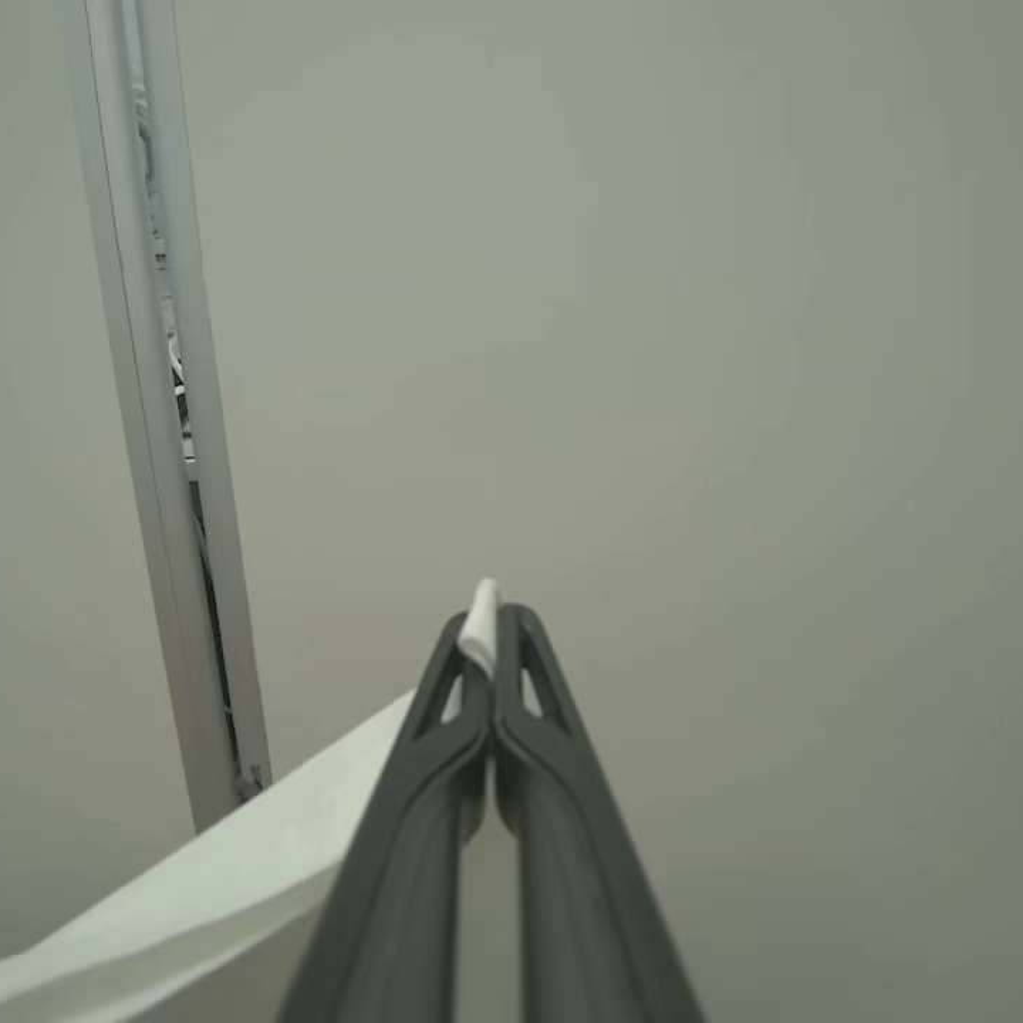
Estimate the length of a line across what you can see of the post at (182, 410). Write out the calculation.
Real size ~ 7.0 cm
Endpoints: (124, 418), (221, 405)
Size in the image = sqrt((221 - 124)**2 + (418 - 405)**2) = 98 px
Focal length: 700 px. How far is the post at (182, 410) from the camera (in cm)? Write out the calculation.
Distance from the camera = focal length * real size / size in the image = 700 * 7.0 / 98 = 50.0 cm
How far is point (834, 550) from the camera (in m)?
0.462
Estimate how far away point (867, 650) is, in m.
0.471
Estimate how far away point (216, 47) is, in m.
0.427
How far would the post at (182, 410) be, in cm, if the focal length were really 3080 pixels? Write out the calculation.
Distance from the camera = focal length * real size / size in the image = 3080 * 7.0 / 98 = 220.0 cm
